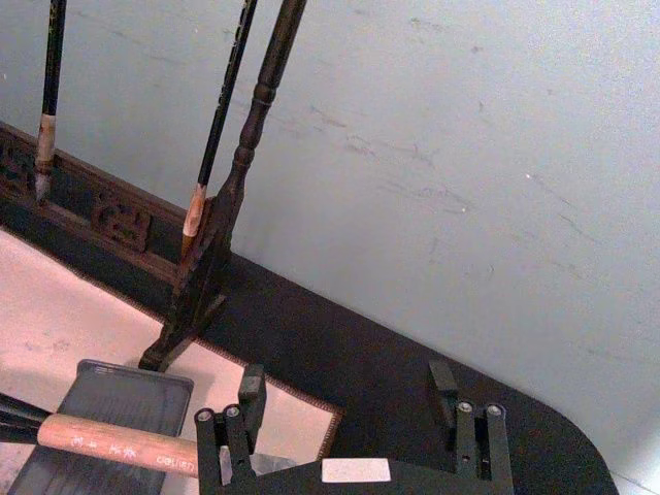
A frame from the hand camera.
Pixel (92, 413) — depth, in cm?
=> 20.1 centimetres.
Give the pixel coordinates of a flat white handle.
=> No flat white handle visible.
Estimate the camera's range to the handle at (114, 440). Give it in cm.
=> 17.1 centimetres.
